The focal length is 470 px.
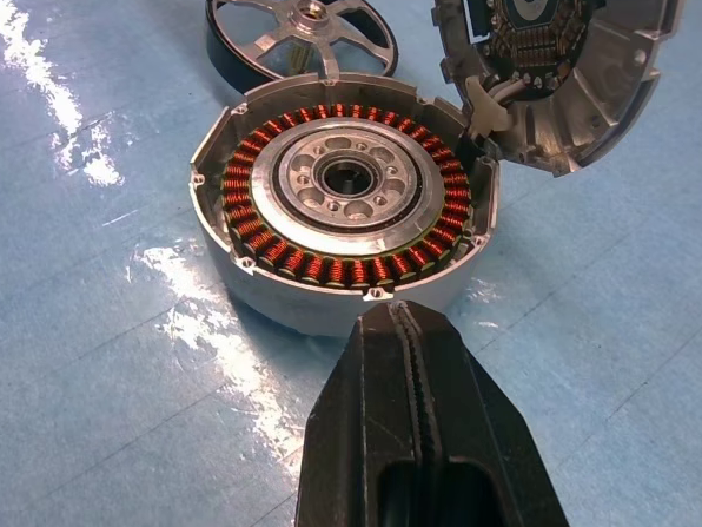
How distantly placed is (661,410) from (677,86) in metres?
0.17

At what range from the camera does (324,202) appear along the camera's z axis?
0.466ft

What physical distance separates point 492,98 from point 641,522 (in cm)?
12.3

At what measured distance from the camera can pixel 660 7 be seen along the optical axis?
8.5 centimetres

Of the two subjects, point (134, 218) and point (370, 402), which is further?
point (134, 218)

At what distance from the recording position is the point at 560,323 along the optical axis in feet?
0.51

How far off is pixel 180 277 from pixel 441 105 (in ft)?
0.35

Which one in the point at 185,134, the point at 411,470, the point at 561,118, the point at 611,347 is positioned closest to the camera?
the point at 411,470

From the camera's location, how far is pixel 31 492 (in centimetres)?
12.1

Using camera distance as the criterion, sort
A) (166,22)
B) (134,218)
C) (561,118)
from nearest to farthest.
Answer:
(561,118)
(134,218)
(166,22)

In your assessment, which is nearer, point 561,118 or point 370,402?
point 370,402

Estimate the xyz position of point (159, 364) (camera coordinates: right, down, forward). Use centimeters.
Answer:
(-5.8, 3.1, 14.2)

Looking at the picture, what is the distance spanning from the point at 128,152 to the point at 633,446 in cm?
20.6

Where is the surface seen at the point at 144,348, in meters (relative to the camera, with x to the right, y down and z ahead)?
(-0.064, 0.026, 0.144)

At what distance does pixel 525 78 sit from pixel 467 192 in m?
0.04

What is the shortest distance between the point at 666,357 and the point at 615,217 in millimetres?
57

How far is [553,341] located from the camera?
0.15 meters

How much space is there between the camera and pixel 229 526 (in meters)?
0.12

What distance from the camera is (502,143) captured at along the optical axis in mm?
145

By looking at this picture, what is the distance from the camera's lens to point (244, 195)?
144 millimetres

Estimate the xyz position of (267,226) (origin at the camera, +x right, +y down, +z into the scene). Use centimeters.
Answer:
(-2.5, -1.1, 13.8)

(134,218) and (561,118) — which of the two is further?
(134,218)

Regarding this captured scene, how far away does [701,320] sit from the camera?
158 mm
